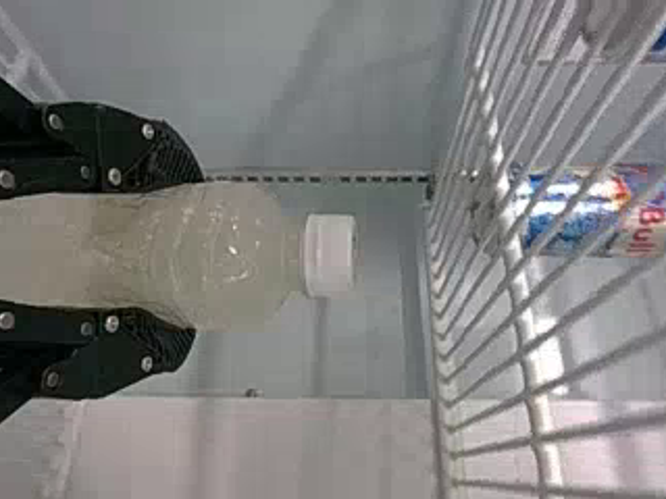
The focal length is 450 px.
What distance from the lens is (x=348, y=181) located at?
1.365 feet

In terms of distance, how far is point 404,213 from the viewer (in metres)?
0.433

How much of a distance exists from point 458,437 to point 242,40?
0.310 meters

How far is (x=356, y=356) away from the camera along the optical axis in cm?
38.4

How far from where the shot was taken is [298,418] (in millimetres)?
345

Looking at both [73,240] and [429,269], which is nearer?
[73,240]

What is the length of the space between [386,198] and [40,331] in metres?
0.350

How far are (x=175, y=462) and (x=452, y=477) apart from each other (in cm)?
20.1

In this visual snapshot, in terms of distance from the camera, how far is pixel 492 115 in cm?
23.2

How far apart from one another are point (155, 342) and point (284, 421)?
0.220 meters

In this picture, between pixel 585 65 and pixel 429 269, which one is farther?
pixel 429 269

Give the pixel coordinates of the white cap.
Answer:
[331, 254]

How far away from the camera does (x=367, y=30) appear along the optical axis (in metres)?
0.275

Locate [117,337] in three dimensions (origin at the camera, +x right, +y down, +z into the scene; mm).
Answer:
(-64, 26, 135)

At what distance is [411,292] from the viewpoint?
0.406 m

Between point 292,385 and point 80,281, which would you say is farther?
point 292,385

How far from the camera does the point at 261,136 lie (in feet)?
1.201

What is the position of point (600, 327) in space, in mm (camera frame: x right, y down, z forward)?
(235, 69, 388)
